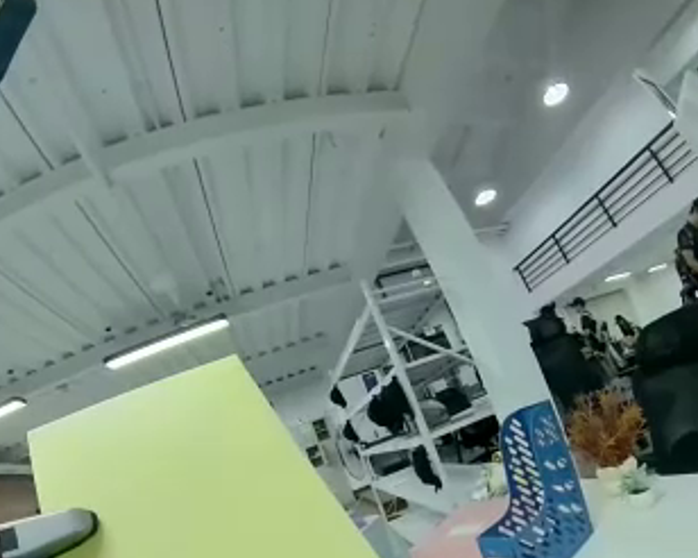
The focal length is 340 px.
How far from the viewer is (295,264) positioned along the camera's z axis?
3365mm

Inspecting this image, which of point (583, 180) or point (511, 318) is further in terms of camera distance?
point (583, 180)

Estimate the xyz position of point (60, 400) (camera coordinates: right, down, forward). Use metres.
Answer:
(-3.640, 1.244, 3.300)

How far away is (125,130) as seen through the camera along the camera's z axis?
1.61m

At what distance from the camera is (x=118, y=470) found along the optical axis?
0.22 meters

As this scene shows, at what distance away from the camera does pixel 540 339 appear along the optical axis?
2.01 m

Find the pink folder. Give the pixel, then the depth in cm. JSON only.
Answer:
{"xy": [454, 536], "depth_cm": 65.9}

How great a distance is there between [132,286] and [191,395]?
2758 mm

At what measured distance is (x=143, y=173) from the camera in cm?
164.7

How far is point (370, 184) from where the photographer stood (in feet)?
9.17

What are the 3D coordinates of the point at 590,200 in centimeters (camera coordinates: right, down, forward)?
(500.3, -193.0, 674.6)

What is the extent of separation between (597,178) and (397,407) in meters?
7.31

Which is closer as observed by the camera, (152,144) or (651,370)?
(651,370)

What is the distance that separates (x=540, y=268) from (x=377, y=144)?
7489 mm

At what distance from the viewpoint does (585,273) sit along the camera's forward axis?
283.18 inches

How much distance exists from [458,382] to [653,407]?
22.119ft

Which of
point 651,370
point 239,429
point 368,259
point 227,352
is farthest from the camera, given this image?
point 227,352

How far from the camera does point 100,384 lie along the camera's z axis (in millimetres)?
3542
